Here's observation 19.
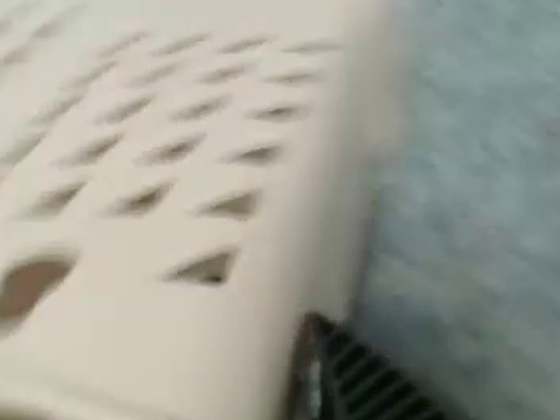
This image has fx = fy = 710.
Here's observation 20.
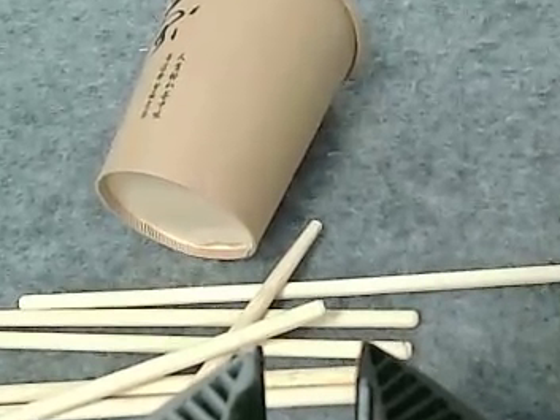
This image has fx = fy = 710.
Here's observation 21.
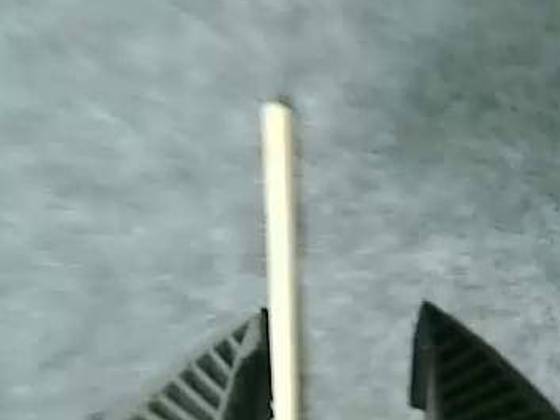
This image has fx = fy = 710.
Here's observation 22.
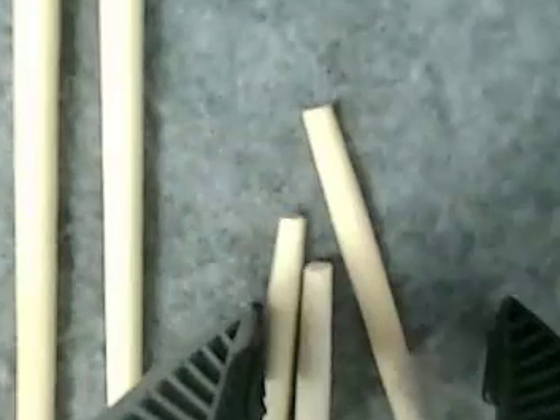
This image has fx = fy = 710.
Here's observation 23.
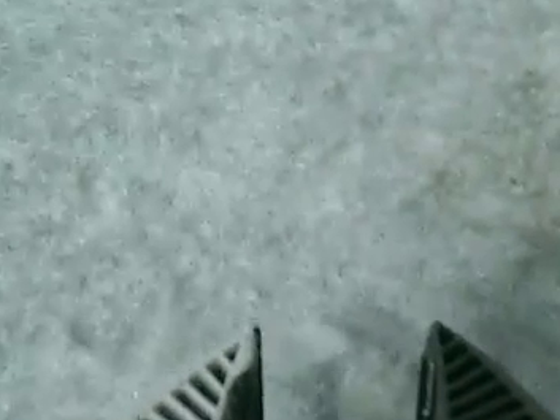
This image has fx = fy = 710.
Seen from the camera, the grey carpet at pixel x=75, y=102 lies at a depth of 0.21 metres.
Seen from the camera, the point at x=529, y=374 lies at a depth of 0.16 metres.
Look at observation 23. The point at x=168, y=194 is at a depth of 0.20 metres.
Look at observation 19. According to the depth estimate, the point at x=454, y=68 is 0.28 metres from the camera.
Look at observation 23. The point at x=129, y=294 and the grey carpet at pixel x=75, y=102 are 0.06 metres apart.
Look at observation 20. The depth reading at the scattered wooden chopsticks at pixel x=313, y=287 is 0.22 metres.
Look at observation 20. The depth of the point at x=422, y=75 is 0.27 metres.
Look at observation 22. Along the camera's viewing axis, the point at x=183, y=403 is 0.10 metres out.
